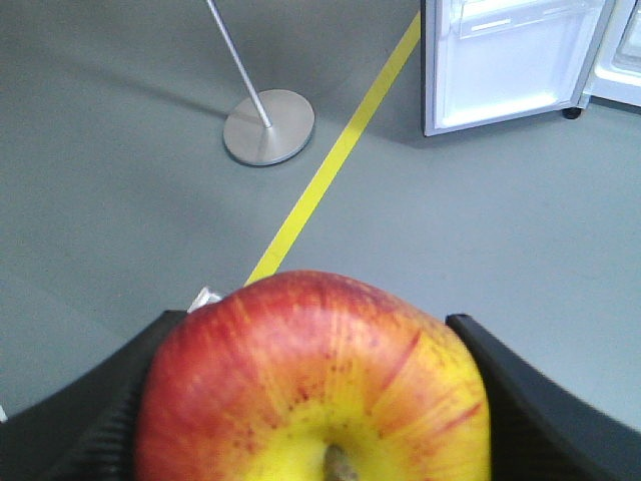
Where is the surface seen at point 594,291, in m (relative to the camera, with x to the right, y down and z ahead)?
(0.593, 0.148, 1.078)

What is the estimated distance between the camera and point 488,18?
3.100ft

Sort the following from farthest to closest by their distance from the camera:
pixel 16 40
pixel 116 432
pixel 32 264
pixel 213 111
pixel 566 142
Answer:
pixel 16 40 > pixel 213 111 > pixel 32 264 > pixel 566 142 > pixel 116 432

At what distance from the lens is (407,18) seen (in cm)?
163.3

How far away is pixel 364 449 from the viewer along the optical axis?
89 millimetres

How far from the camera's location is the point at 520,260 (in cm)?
114.5

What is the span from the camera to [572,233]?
1.152 metres

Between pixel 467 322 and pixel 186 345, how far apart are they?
0.062 metres

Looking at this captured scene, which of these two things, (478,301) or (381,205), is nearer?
(478,301)

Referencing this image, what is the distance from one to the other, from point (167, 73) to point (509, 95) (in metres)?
1.142

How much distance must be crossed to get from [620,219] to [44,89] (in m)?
1.887

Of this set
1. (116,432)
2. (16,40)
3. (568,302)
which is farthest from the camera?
(16,40)

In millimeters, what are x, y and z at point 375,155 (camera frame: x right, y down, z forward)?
(154, -187, 1377)

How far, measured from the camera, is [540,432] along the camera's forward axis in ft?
0.246

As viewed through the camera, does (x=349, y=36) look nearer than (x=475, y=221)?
No

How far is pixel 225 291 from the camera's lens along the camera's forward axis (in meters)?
1.256

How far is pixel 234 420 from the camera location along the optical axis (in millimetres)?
85

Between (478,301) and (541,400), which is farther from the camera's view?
(478,301)

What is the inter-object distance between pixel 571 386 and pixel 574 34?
734mm

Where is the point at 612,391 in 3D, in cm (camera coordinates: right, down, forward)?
(57.2, 33.1, 97.5)

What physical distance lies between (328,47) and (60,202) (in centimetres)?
97.5

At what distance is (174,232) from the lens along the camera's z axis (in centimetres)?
137.4

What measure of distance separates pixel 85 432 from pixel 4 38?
2466mm
